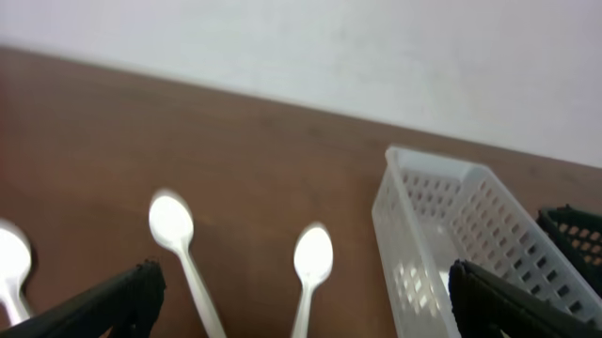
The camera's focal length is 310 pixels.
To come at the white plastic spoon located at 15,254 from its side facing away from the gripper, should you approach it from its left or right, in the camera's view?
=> left
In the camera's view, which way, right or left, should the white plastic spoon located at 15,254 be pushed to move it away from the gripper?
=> left
